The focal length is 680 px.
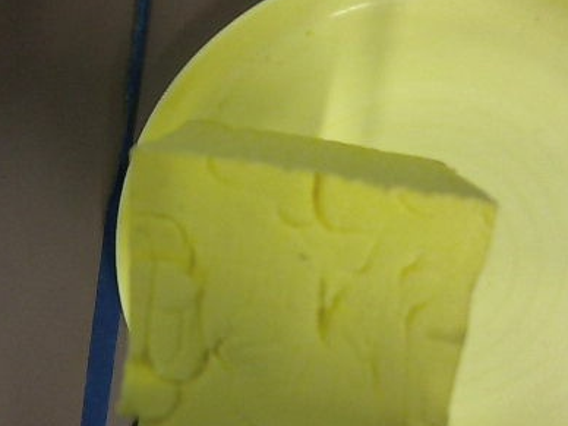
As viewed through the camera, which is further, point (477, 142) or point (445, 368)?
point (477, 142)

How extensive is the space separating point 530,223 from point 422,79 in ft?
0.189

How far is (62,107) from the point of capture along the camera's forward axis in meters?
0.234

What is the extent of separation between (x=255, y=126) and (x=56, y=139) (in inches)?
2.91

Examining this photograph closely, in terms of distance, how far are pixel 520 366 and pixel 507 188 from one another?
62 millimetres

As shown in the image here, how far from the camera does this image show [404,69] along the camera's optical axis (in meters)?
0.213

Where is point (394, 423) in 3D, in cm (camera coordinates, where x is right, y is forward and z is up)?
(1.8, 11.9, -3.5)

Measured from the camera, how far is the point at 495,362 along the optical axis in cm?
23.8

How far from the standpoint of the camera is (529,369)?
23.8 cm

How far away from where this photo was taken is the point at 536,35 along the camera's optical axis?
205 mm

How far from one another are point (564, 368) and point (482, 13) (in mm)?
120

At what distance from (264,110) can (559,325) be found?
0.392 feet

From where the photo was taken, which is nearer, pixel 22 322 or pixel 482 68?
pixel 482 68

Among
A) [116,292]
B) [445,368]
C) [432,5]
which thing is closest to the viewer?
[445,368]

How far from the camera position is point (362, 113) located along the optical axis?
21.9cm

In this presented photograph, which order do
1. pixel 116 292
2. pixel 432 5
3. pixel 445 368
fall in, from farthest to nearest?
pixel 116 292 → pixel 432 5 → pixel 445 368

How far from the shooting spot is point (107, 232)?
246 mm

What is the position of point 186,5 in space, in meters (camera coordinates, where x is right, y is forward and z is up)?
(-0.032, 0.219, 0.069)

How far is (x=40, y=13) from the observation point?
22.5 centimetres

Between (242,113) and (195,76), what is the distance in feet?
0.065

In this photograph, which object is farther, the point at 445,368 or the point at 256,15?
the point at 256,15

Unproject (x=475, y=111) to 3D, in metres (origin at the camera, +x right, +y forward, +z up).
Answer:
(0.059, 0.215, 0.032)

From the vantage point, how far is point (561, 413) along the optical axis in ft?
0.790
